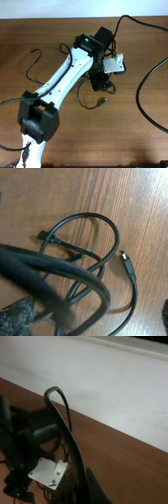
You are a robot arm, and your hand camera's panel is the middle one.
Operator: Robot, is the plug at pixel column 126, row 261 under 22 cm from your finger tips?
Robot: yes
